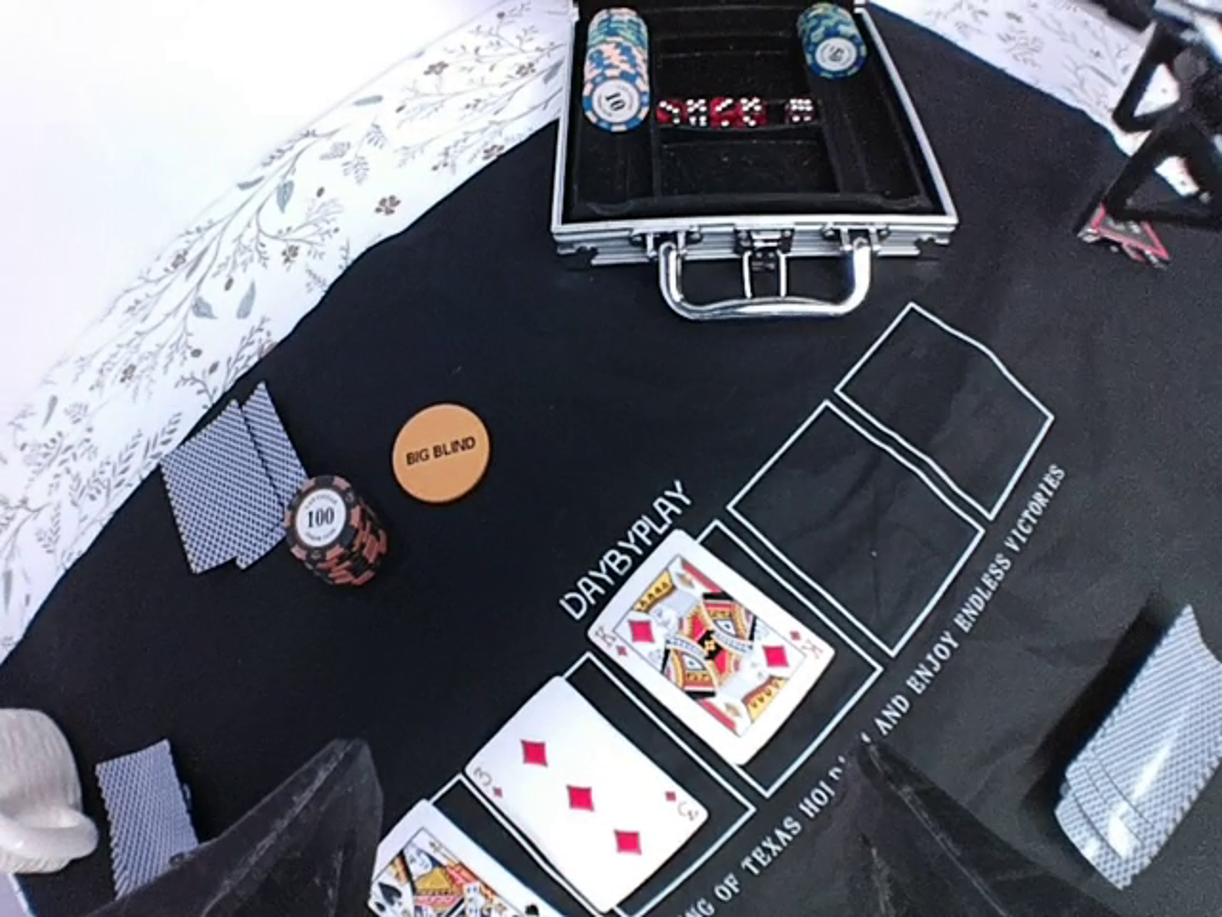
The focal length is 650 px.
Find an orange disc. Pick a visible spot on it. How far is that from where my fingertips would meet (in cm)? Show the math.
Where the fingertips would meet: pixel (607, 780), depth ≈ 9.4 cm
Orange disc: pixel (443, 447), depth ≈ 29.9 cm
Forward = object depth − fingertip depth = 29.9 − 9.4 = 20.5 cm
Right of the fingertips ≈ -7.6 cm
Down from the fingertips ≈ -5.3 cm
Distance = √(forward² + right² + down²) = √(20.5² + (-7.6)² + (-5.3)²) = 22.5 cm
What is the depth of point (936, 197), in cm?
28.8
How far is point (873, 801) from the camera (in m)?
0.08
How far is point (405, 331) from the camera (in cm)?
32.8
